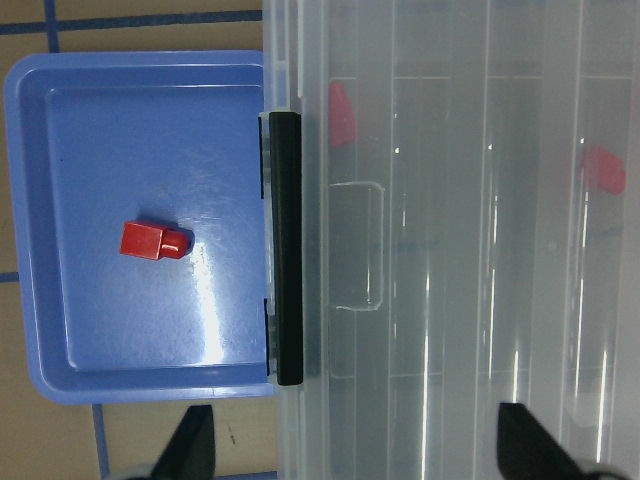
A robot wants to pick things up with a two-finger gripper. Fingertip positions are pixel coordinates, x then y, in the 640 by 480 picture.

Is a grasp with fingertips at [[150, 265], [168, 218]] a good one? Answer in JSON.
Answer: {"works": true}

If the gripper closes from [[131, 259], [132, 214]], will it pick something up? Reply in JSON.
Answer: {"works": true}

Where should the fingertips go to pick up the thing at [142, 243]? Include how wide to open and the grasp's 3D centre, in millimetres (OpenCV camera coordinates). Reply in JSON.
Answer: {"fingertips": [[155, 266], [164, 213]], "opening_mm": 54, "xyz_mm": [-163, 1, 458]}

